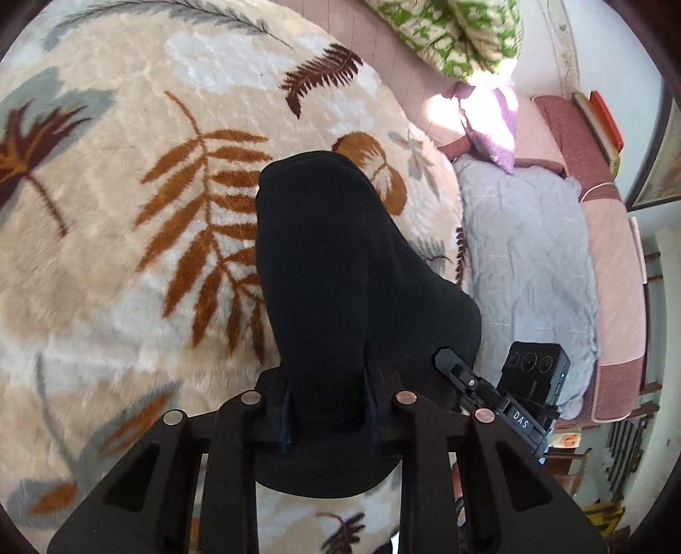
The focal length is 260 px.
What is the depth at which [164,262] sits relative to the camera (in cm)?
10.8

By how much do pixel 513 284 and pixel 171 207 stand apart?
54.1 cm

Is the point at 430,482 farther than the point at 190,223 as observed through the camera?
No

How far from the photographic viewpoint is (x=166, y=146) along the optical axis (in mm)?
110

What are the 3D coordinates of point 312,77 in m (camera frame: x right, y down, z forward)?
(-0.016, -0.210, 0.214)

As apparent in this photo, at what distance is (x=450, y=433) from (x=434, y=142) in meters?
0.570

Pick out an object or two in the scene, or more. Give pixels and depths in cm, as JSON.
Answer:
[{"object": "cream leaf-patterned plush blanket", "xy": [128, 256], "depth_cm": 9.4}]

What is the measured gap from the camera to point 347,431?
0.101 m

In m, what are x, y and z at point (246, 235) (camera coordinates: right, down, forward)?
(-0.047, -0.025, 0.146)

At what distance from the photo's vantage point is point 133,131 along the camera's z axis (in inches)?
3.74

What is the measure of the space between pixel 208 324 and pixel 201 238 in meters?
0.044

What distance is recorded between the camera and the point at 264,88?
16.6 cm

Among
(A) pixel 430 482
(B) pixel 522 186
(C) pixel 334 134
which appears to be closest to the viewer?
(A) pixel 430 482

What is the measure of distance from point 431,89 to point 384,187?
263 mm

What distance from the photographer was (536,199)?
437 mm

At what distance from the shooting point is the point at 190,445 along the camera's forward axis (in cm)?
6.3

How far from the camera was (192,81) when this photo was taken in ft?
0.394

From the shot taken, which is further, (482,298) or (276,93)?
(482,298)
